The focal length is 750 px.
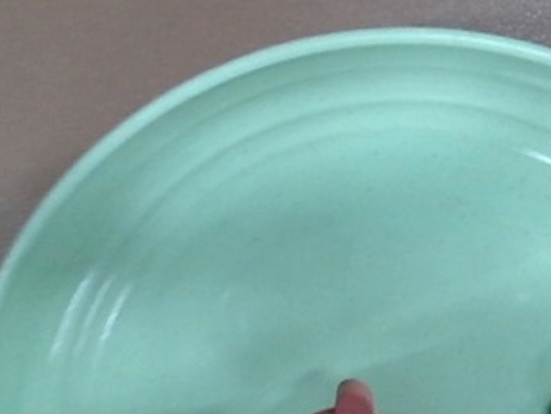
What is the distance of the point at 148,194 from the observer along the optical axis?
17.3 cm

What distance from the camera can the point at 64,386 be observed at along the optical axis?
0.601ft

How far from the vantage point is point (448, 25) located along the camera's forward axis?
167 millimetres

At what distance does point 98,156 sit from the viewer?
6.23 inches

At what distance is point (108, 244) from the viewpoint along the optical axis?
176 mm

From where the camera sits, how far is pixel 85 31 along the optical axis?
0.184 meters

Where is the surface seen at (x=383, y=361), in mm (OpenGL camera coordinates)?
(26, -37, -175)

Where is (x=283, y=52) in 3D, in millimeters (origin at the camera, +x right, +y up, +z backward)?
(2, 30, -148)

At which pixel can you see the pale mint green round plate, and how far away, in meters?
(137, 265), 0.180 meters

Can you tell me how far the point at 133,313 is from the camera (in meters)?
0.183

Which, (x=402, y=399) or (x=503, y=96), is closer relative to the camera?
(x=503, y=96)

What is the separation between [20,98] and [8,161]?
16 mm

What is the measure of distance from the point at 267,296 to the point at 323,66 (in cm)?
5.7

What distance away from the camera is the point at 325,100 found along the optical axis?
0.532ft

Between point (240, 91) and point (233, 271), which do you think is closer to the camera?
point (240, 91)

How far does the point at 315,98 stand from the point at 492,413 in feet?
0.278
